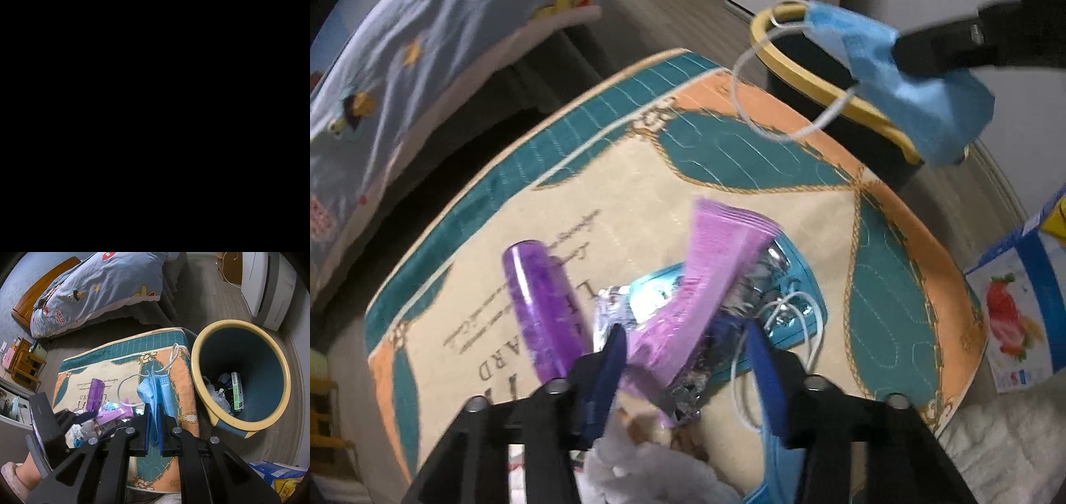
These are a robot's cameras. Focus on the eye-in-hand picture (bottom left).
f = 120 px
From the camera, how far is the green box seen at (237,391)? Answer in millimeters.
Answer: 324 millimeters
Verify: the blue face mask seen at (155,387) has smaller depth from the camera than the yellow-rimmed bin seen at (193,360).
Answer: yes
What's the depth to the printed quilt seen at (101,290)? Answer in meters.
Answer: 0.347 meters
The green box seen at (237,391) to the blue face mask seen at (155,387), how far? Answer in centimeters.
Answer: 34.0 centimeters
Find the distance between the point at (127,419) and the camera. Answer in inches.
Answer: 9.2 inches
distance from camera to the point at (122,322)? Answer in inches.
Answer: 30.0 inches
